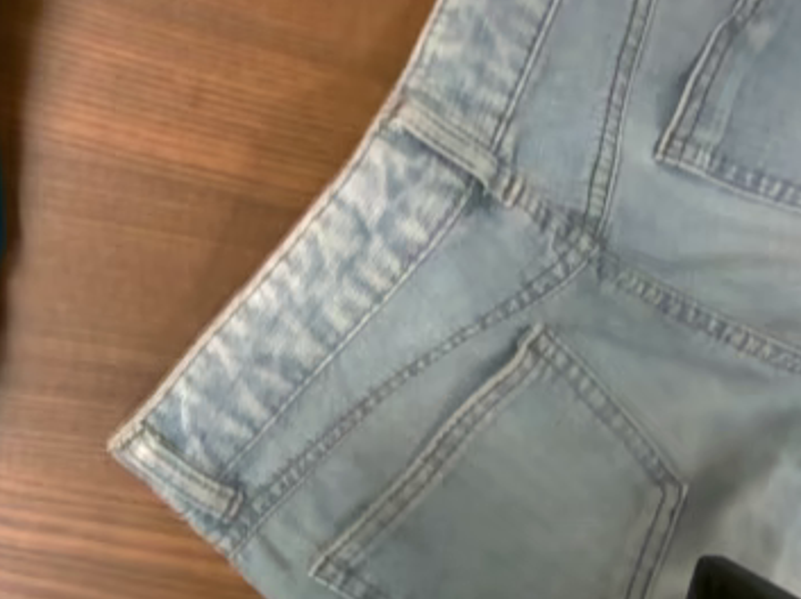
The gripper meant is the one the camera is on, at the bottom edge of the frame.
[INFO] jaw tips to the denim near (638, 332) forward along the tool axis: 197mm
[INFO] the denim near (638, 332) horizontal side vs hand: Right
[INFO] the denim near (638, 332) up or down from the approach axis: Down
